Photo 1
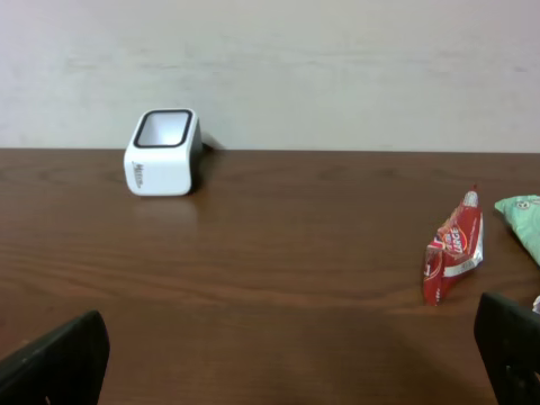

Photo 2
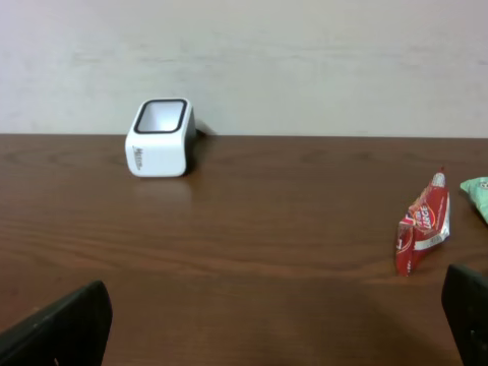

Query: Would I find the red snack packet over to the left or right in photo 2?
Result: right
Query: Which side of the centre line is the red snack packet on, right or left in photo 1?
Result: right
